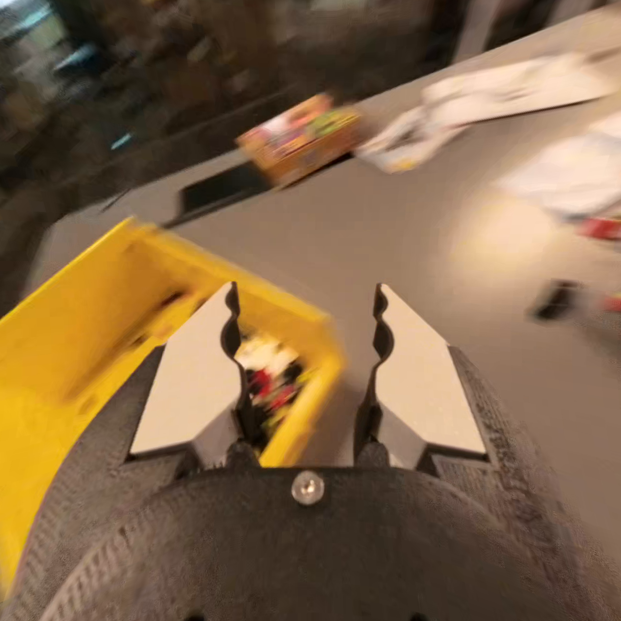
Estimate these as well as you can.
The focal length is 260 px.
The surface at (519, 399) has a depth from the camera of 0.22 metres.
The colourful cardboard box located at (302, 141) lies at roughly 0.42 metres from the camera.
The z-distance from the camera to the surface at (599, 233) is 0.24 metres.
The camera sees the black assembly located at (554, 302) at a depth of 0.26 metres.
